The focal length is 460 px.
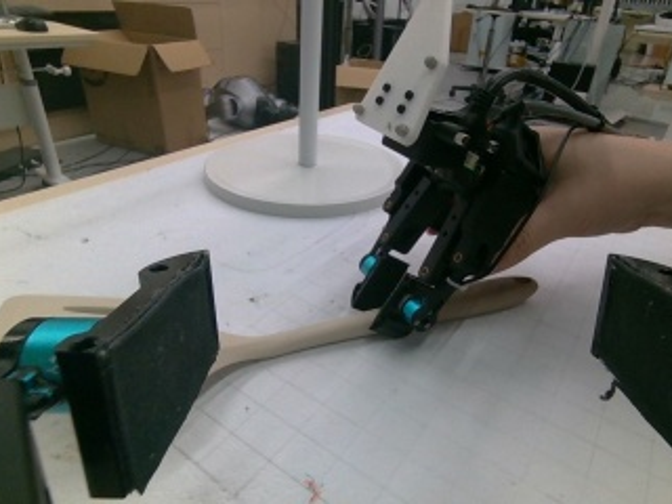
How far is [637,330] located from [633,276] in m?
0.01

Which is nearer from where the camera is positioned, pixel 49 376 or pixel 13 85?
pixel 49 376

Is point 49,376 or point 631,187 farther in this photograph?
point 631,187

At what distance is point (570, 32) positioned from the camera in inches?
126.76

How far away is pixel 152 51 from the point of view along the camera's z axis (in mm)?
2027

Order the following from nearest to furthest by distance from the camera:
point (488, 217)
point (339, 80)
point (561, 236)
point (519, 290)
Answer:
point (488, 217) < point (561, 236) < point (519, 290) < point (339, 80)

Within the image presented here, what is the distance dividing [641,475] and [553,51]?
147.44 inches

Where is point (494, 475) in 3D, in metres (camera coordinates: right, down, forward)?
(0.071, 0.101, 0.200)

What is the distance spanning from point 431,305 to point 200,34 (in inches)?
119.03

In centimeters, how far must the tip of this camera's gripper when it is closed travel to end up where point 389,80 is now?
14.4

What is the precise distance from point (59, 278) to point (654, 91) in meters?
4.13

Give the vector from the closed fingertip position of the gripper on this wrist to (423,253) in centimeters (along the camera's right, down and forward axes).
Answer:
(5.5, -0.7, 24.9)

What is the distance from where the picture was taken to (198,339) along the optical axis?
0.281 ft

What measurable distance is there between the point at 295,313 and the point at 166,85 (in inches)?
84.44

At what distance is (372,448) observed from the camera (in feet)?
0.69

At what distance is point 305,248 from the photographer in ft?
1.18

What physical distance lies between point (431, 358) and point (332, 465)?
0.09 metres

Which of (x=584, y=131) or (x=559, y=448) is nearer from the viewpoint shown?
(x=559, y=448)

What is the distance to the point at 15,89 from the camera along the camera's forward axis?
168.5 cm

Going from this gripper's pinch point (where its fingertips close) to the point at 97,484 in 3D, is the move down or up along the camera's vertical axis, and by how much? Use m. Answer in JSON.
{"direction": "down", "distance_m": 0.024}

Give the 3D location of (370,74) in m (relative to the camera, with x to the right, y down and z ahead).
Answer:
(0.208, -1.051, 2.689)

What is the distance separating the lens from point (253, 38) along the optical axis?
315.0 cm

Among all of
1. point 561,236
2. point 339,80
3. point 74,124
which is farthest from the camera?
point 339,80

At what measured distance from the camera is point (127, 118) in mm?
2290

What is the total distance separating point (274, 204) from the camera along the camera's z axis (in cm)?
40.5

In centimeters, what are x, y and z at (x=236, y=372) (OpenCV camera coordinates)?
(-5.4, 6.5, 24.9)

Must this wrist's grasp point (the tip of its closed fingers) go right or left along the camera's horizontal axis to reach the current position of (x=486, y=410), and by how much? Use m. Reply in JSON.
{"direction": "right", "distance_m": 0.062}
